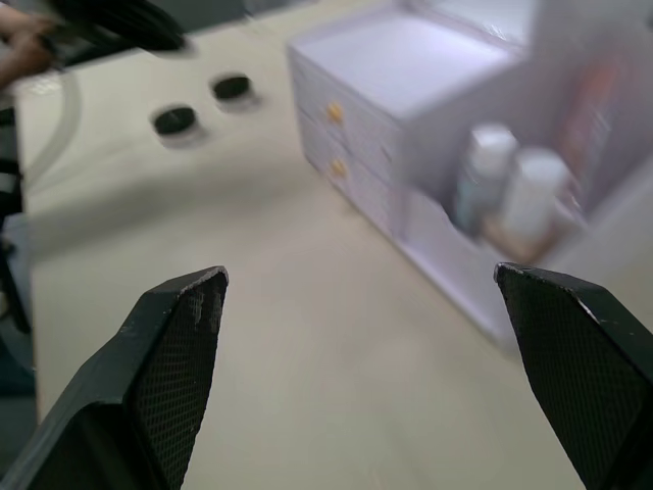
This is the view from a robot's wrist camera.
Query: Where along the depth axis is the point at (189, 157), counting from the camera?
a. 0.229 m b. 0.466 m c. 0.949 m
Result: b
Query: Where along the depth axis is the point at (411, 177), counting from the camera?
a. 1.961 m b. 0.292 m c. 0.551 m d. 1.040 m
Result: b
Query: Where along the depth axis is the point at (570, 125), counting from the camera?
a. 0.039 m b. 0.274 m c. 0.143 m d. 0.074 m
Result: b
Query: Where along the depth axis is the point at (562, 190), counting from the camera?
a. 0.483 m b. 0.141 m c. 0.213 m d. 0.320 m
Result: c
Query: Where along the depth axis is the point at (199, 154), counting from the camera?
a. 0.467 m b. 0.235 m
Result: a
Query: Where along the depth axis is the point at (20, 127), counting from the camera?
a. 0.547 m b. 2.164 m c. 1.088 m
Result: a
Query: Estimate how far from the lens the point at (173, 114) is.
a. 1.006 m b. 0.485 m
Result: b
